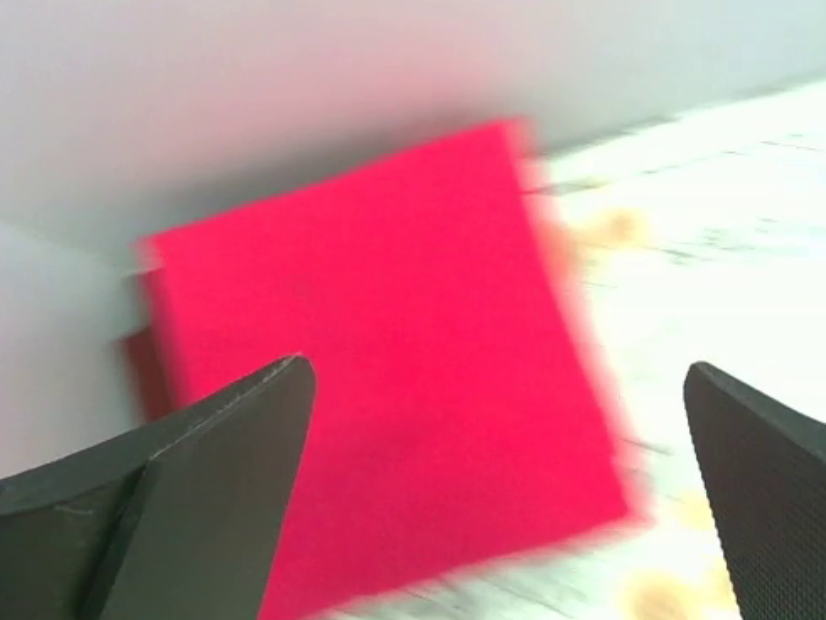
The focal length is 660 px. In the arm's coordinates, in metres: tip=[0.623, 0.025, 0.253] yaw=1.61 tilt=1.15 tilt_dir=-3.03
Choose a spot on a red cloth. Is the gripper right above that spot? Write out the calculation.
Red cloth: at (457, 452)
Going straight down, the gripper lands at: (556, 430)
Error right in the picture ≈ -0.050 m
Error up in the picture ≈ -0.011 m
Picture right, in the arm's axes = (cos(yaw), sin(yaw)) = (cos(1.61), sin(1.61)) = (-0.039, 0.999)
Picture up, in the arm's axes = (-sin(yaw), cos(yaw)) = (-0.999, -0.039)
Move = error right · picture right + error up · picture up = -0.050 · (-0.039, 0.999) + (-0.011) · (-0.999, -0.039) = (0.013, -0.050) m
Goal = tip + move = (0.623, 0.025) + (0.013, -0.050) = (0.636, -0.025) m
Length of the move = √(0.013² + (-0.050)²) = 0.052 m
Lined up (within 0.02 m)? 0.052 ≥ 0.02, so no
